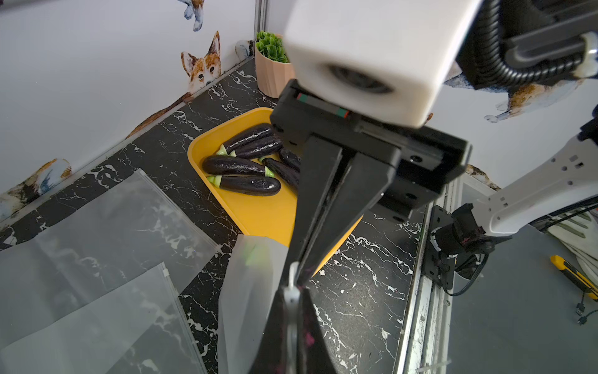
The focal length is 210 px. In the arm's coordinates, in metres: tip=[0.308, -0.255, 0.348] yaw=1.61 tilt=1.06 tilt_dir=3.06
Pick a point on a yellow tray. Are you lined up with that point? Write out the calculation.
Yellow tray: pixel (262, 216)
Where the gripper would land if lowered vertically: (253, 321)
Gap right in the picture ≈ 0.002 m
Gap up in the picture ≈ 0.182 m
Picture right, in the arm's axes = (cos(yaw), sin(yaw)) = (cos(1.61), sin(1.61)) = (-0.039, 0.999)
Picture up, in the arm's axes = (-sin(yaw), cos(yaw)) = (-0.999, -0.039)
Move = gap right * picture right + gap up * picture up = 0.002 * (-0.039, 0.999) + 0.182 * (-0.999, -0.039) = (-0.182, -0.005) m
Target = tip + move = (0.308, -0.255) + (-0.182, -0.005) = (0.126, -0.260) m
Distance to move = sqrt((-0.182)^2 + (-0.005)^2) = 0.182 m
Lined up (within 0.02 m)? 0.182 >= 0.02, so no
